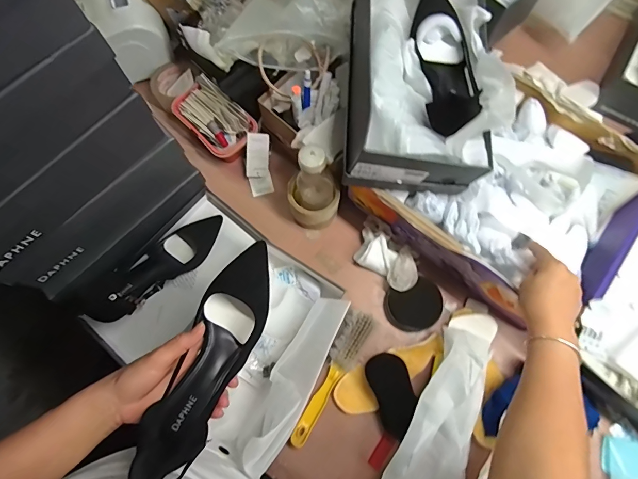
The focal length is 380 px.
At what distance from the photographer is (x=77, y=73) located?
39.1cm

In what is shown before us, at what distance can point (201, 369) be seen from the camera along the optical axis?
0.436 m

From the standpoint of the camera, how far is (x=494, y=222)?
23.14 inches

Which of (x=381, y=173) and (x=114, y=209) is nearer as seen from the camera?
(x=381, y=173)

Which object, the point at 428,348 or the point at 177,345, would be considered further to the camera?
the point at 428,348

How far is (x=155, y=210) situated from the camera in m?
0.623

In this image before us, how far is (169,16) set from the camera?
0.742 meters

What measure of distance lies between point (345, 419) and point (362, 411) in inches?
1.20

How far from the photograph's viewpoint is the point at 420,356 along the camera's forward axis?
618mm

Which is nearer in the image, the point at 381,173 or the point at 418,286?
the point at 381,173

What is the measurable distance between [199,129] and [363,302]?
17.23 inches

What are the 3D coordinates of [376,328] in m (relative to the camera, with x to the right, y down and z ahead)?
(0.100, 0.152, 0.645)

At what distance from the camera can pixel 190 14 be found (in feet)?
2.362

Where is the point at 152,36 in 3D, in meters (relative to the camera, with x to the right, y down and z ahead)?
(-0.322, -0.393, 0.733)

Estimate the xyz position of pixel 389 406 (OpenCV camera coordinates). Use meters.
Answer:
(0.114, 0.270, 0.607)

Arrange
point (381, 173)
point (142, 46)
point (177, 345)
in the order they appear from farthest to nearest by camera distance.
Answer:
point (142, 46)
point (381, 173)
point (177, 345)

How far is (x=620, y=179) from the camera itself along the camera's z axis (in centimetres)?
59.0

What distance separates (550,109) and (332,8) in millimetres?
404

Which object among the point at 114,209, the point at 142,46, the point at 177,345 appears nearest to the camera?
the point at 177,345

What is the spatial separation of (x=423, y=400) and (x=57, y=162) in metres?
0.572

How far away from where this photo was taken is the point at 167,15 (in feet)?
2.431

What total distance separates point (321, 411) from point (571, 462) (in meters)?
0.370

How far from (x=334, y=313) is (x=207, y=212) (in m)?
0.336
